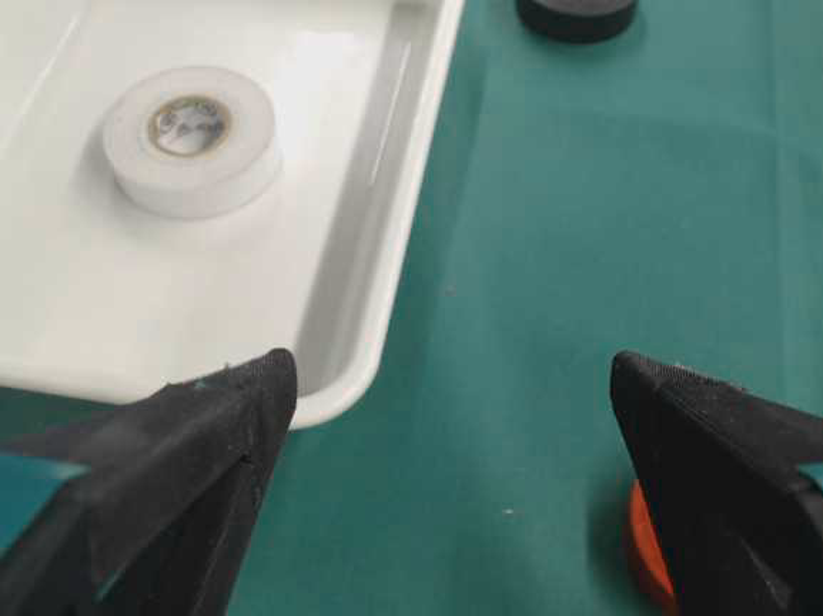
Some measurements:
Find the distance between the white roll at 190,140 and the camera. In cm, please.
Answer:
about 41.2cm
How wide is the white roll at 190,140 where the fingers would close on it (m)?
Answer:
about 0.073m
